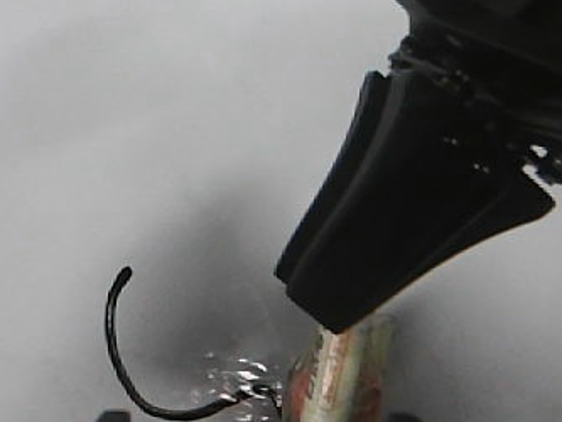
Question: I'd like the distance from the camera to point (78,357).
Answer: 263 millimeters

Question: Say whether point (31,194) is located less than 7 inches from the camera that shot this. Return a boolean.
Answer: False

